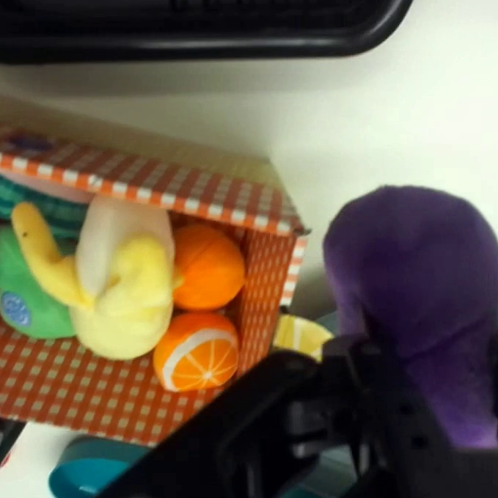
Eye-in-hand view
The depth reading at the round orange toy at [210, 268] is 32.6 cm.
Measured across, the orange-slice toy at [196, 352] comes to 5.1 cm.
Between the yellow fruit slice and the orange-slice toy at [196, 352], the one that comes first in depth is the yellow fruit slice.
